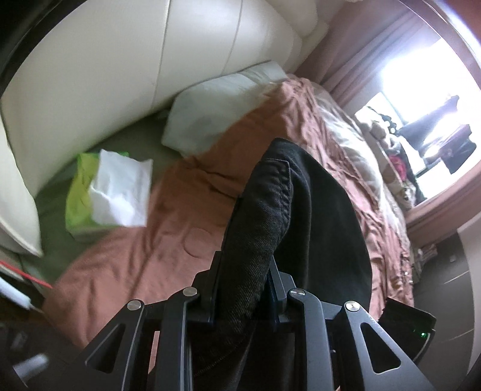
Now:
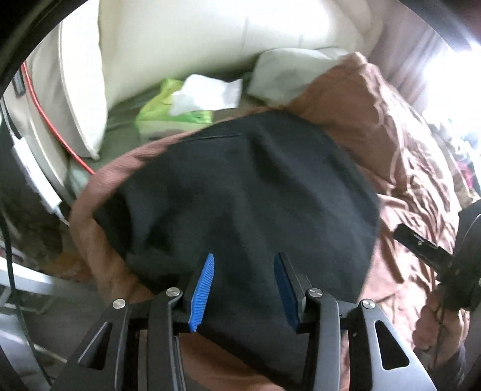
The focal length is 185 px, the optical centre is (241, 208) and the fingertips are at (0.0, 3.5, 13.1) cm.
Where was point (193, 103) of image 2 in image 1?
[109, 210]
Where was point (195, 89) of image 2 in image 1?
[109, 184]
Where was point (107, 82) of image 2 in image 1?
[25, 177]
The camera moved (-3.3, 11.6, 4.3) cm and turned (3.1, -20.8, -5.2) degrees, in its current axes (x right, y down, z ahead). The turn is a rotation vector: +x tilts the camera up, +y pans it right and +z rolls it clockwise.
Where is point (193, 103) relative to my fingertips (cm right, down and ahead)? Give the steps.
Same point in image 1: (109, 210)
Lens distortion: too large to triangulate
Depth by eye ≈ 18.6 cm
Right of the camera ≈ -5.6 cm
Down from the camera ≈ -12.4 cm
From the fingertips = (right, down, depth) − fingertips = (-5.6, -12.4, 18.6) − (0.0, 3.5, 13.1) = (-5.6, -15.9, 5.5) cm
If I closed now, would that point be between the fingertips? no
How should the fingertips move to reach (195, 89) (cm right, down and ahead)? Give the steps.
Same point in image 1: (109, 184)
Lens distortion: too large to triangulate
Depth by eye ≈ 20.0 cm
Right of the camera ≈ -5.9 cm
Down from the camera ≈ -15.5 cm
From the fingertips = (right, down, depth) − fingertips = (-5.9, -15.5, 20.0) − (0.0, 3.5, 13.1) = (-5.9, -19.0, 6.9) cm
If I closed now, would that point be between the fingertips? no
